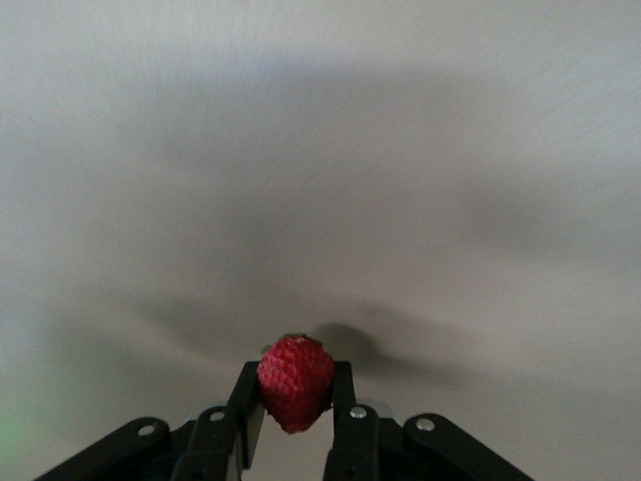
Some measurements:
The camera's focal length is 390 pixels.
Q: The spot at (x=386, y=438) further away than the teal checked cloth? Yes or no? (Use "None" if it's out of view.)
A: None
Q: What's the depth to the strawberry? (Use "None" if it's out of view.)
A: 13.8 cm.
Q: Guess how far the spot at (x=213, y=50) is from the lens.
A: 14.2 cm.
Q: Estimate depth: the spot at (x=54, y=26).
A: 15.8 cm.
